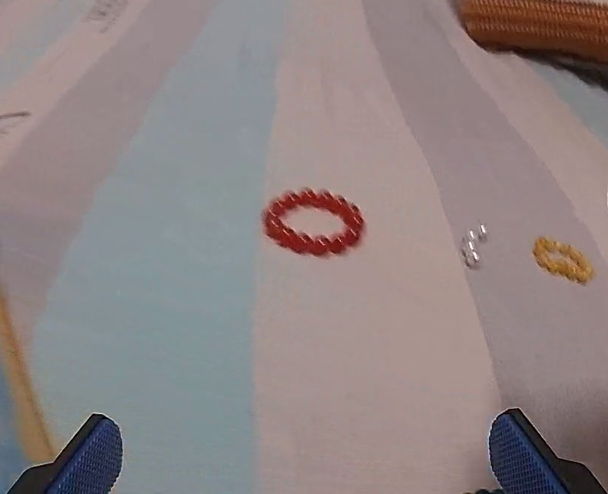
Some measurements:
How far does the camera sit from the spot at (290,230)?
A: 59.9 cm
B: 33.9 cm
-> B
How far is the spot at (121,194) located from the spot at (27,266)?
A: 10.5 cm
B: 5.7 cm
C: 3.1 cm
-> A
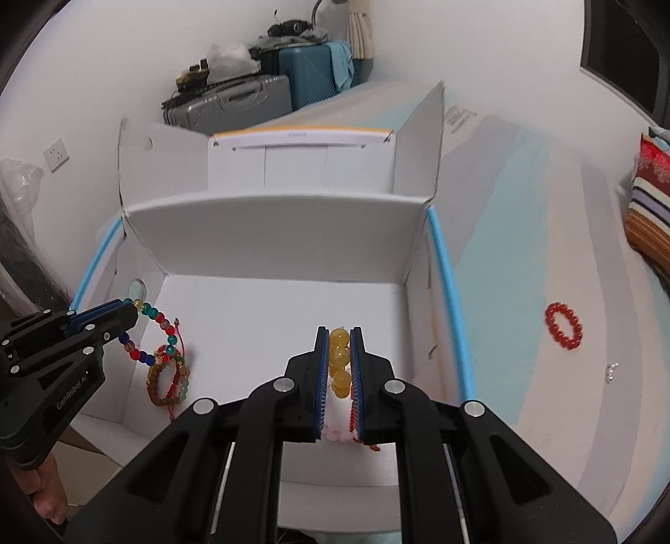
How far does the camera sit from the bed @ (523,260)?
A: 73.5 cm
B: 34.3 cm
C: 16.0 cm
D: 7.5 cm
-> B
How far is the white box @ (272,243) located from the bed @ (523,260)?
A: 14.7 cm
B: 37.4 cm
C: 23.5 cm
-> B
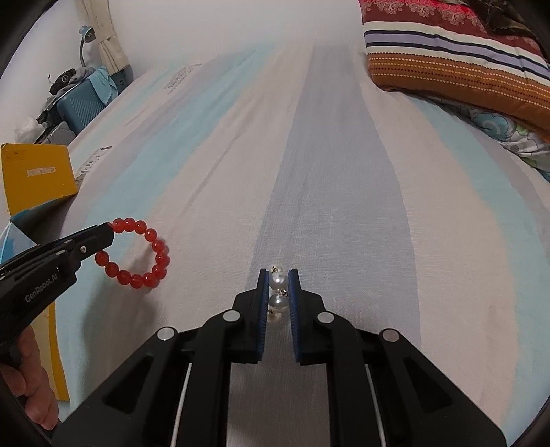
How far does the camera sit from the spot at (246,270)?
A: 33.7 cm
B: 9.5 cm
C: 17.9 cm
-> C
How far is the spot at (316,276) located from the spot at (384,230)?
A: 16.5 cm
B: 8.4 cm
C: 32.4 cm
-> B
